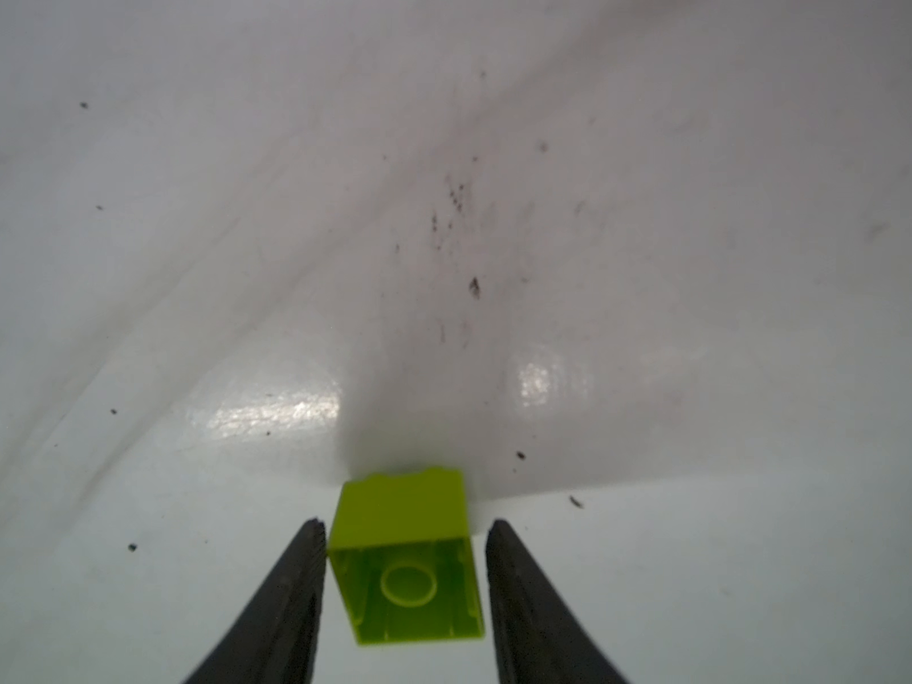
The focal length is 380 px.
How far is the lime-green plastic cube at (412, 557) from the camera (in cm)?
8.2
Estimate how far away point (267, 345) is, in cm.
9.4
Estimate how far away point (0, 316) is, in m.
0.095
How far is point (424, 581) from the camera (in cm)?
8.4
